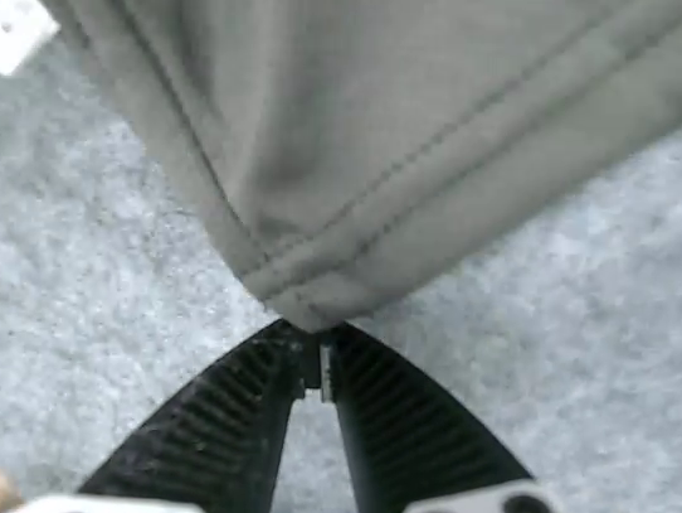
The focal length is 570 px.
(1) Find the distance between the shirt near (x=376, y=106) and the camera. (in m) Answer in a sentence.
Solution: The shirt near (x=376, y=106) sits 0.105 metres from the camera.
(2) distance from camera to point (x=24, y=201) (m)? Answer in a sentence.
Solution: Point (x=24, y=201) lies at roughly 0.128 metres from the camera.
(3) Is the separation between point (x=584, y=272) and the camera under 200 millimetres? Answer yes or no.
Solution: Yes.
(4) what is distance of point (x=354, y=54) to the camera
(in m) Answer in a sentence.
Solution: From the lens, point (x=354, y=54) is about 0.101 metres away.
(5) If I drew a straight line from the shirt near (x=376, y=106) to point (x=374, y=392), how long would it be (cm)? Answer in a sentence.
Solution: distance from the shirt near (x=376, y=106) to point (x=374, y=392) is roughly 5.3 centimetres
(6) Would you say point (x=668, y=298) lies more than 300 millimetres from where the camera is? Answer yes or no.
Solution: No.
